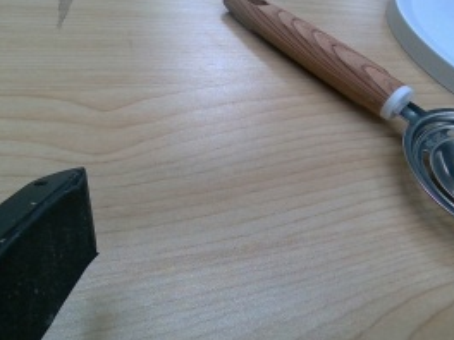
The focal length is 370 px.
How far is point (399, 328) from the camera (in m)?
0.117
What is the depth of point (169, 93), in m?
0.171
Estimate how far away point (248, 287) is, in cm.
11.9
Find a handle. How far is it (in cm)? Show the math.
Pixel: (339, 66)
Edge pixels: (305, 67), (326, 34)
Size in the image = sqrt((326 - 305)^2 + (67 - 34)^2) = 39 px
Actual size: about 1.9 cm
Depth = focal length * actual size / size in the image = 370 * 1.9 / 39 = 18.0 cm
